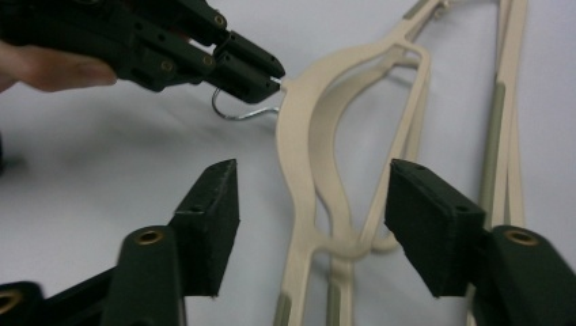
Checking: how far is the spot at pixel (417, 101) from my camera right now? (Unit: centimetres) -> about 20.2 centimetres
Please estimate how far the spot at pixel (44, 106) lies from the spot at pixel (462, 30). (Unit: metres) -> about 0.351 metres
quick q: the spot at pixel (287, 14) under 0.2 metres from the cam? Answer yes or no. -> no
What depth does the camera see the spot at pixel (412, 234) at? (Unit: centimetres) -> about 8.4 centimetres
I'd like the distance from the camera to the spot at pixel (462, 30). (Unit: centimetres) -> about 24.3 centimetres
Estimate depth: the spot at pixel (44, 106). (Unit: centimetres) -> about 24.1 centimetres
